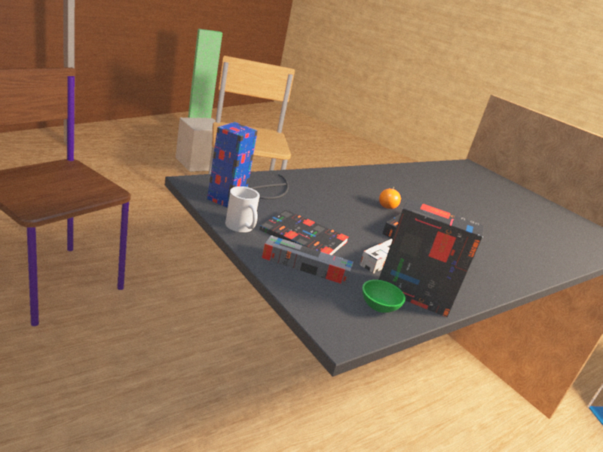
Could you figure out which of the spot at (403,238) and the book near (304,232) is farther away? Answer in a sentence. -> Ranking the spot at (403,238) and the book near (304,232) by depth, the farther comes out as the book near (304,232).
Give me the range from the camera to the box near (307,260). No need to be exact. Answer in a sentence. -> Relative to the camera, the box near (307,260) sits at a depth of 1.1 meters.
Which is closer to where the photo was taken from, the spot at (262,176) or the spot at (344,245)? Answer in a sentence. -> Comparing the spot at (262,176) with the spot at (344,245), the nearer to the camera is the spot at (344,245).
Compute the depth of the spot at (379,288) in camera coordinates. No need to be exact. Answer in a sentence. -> The distance from the camera to the spot at (379,288) comes out to 1.1 meters.
